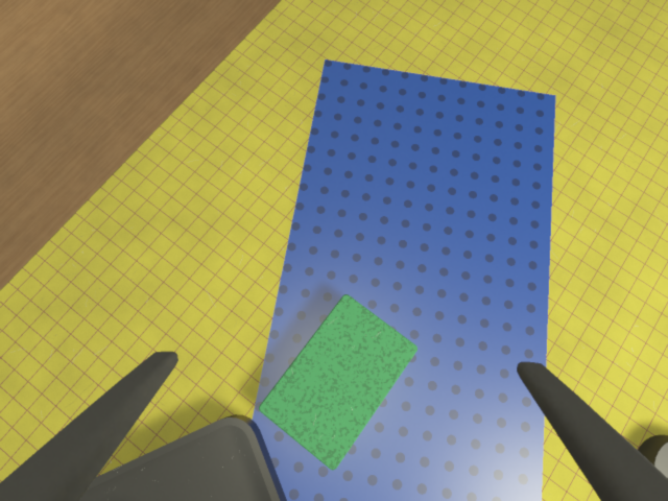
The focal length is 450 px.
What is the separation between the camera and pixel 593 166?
416mm

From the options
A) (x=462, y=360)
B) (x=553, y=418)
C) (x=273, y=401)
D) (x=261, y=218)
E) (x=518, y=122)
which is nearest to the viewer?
(x=553, y=418)

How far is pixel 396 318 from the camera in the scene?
37.3cm

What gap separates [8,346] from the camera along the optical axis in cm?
36.1

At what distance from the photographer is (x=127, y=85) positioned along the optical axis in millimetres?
1217

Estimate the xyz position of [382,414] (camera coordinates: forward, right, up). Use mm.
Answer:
(352, 38, -128)

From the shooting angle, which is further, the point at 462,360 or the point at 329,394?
the point at 462,360

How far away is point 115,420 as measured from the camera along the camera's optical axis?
10.0 centimetres

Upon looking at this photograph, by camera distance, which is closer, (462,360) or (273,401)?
(273,401)

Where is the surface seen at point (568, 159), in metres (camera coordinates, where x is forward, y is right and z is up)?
(0.417, 0.215, 0.084)

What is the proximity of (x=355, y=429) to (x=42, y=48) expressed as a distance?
140.3cm

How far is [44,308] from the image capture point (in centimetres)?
36.9

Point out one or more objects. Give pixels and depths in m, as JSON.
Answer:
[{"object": "sponge", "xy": [338, 381], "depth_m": 0.334}]

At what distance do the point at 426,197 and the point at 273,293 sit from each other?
15.8 centimetres

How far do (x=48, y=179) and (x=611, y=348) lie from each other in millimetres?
1244

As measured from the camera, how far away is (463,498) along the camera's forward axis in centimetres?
33.8

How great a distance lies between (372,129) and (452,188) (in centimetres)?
9.1

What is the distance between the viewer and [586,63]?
1.463 ft
